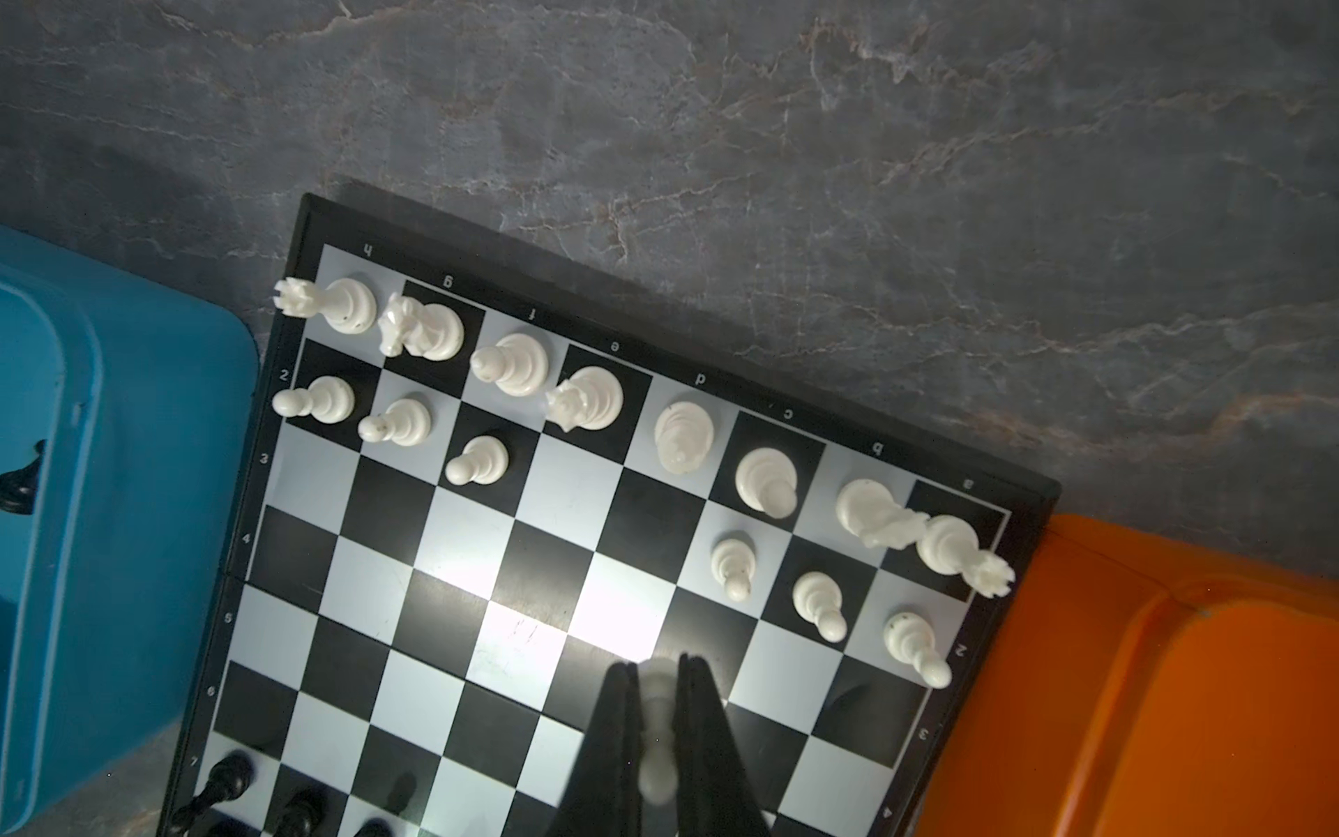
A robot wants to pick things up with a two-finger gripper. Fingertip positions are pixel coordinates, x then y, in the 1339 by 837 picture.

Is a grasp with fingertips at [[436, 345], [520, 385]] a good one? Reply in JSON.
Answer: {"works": false, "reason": "finger_hits_object"}

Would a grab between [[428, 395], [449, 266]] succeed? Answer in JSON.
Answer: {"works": true}

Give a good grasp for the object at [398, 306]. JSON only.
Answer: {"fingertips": [[427, 271], [437, 389]]}

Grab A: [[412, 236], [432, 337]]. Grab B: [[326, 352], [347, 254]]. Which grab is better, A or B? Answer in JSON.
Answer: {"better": "B", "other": "misses"}

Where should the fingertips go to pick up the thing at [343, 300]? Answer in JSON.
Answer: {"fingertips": [[340, 363], [352, 249]]}

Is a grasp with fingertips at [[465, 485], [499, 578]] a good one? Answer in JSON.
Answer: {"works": false, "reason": "finger_hits_object"}

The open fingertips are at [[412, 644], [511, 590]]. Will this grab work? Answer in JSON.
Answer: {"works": false, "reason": "misses"}

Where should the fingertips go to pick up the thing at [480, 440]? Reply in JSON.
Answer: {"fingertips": [[443, 475], [522, 444]]}

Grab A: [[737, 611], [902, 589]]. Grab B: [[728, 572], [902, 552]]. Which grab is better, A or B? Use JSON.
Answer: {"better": "A", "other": "slips"}

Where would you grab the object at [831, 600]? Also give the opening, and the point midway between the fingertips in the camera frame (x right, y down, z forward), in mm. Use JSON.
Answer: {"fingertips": [[772, 624], [866, 578]], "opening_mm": 35, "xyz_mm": [55, 59, 158]}

